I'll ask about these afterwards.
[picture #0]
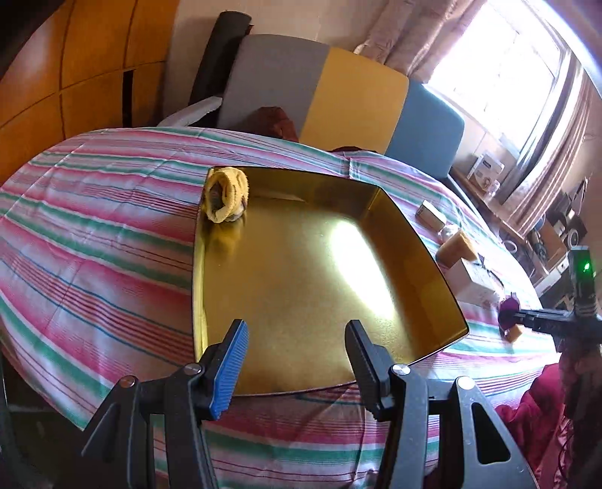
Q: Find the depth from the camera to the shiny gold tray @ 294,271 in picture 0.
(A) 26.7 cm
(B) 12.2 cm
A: (A) 26.7 cm
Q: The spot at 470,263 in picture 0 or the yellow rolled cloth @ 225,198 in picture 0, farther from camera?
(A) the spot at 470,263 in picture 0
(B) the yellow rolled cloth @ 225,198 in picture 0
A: (A) the spot at 470,263 in picture 0
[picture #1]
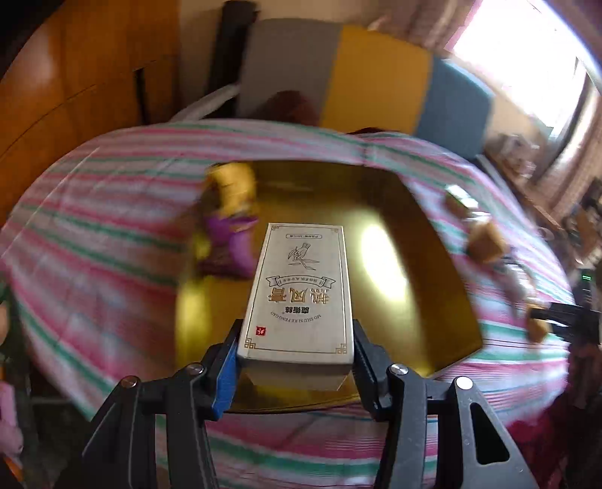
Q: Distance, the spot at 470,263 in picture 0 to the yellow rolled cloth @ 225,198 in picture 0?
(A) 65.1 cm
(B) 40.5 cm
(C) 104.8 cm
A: (B) 40.5 cm
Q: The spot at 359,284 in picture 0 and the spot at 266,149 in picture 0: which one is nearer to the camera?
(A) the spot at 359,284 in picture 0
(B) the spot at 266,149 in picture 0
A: (A) the spot at 359,284 in picture 0
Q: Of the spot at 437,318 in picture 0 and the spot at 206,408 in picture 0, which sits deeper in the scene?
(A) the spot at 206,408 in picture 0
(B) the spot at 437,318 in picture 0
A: (B) the spot at 437,318 in picture 0
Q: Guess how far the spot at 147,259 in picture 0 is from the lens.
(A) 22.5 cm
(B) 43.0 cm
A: (A) 22.5 cm
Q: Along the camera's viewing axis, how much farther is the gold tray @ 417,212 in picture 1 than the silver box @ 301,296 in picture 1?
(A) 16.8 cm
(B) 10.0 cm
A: (A) 16.8 cm
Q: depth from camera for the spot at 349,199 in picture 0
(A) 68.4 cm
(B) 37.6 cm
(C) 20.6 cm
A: (B) 37.6 cm
